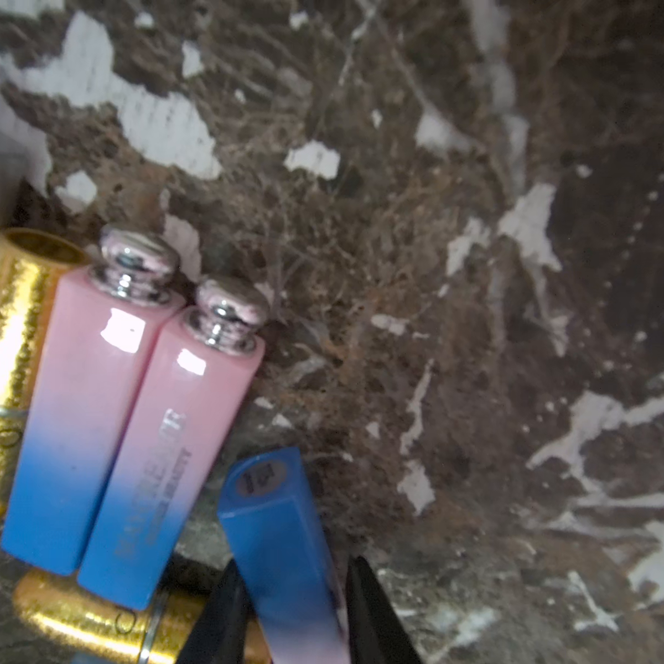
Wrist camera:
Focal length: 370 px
Would choosing the gold tube located at column 89, row 620 be an error if the request was for whichever of the gold tube located at column 89, row 620 and the pink-and-blue lipstick located at column 279, row 534 is further left in the image?
no
If this photo were rotated 90 degrees counterclockwise, would the pink-and-blue lipstick located at column 279, row 534 be above or below the gold tube located at column 89, row 620?
above
